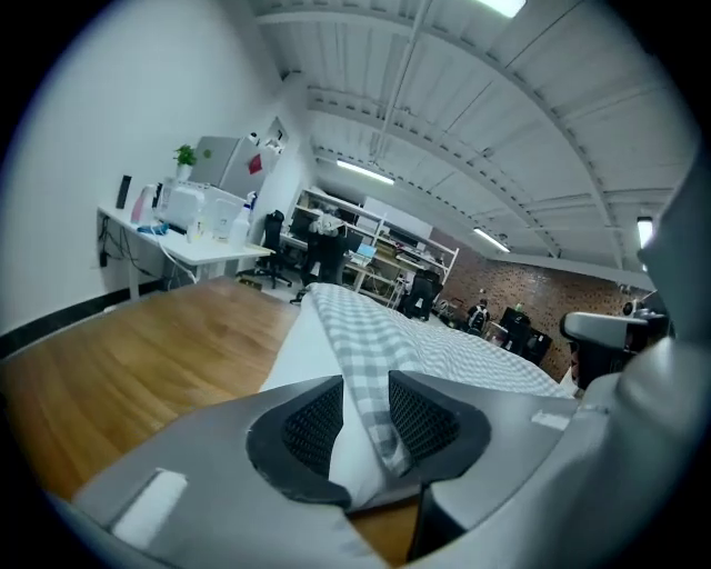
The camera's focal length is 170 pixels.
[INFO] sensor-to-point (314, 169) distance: 3.53 meters.
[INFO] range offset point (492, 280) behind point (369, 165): 0.80 meters.
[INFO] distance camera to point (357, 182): 3.69 meters.
